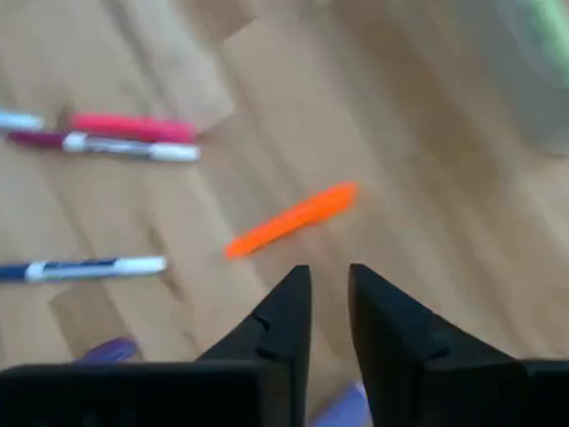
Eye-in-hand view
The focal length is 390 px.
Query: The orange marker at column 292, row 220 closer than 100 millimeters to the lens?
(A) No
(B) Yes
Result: A
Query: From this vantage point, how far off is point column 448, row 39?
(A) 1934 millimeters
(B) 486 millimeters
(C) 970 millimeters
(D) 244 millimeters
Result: D
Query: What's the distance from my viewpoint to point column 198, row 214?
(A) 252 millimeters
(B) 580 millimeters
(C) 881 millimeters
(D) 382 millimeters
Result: A
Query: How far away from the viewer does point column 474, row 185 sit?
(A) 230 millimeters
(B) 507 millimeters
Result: A
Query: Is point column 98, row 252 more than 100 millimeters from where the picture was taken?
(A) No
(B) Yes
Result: B
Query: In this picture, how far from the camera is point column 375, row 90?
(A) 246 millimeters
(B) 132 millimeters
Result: A
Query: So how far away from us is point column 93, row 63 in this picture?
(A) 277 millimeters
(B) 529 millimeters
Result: A
